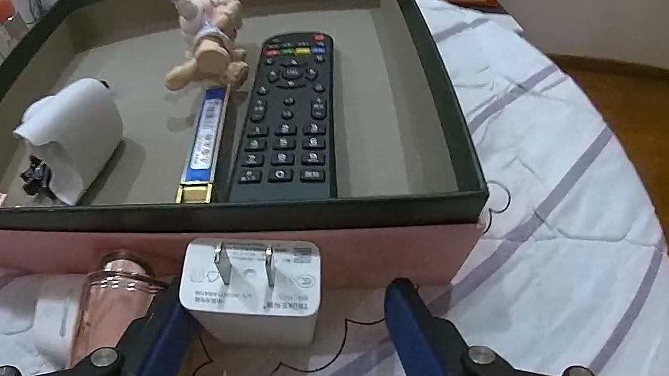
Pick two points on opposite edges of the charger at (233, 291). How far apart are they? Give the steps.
Real size: about 4.0 cm
Opposite edges: (179, 290), (321, 294)
Size in pixels = sqrt((321 - 179)^2 + (294 - 290)^2) = 142 px
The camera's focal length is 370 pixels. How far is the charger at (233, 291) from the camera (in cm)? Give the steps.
Depth = focal length * real size / size in pixels = 370 * 4.0 / 142 = 10.4 cm
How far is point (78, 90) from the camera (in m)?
0.16
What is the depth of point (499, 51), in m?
0.21
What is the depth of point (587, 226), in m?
0.13
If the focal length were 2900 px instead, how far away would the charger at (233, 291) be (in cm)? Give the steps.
Depth = focal length * real size / size in pixels = 2900 * 4.0 / 142 = 81.7 cm
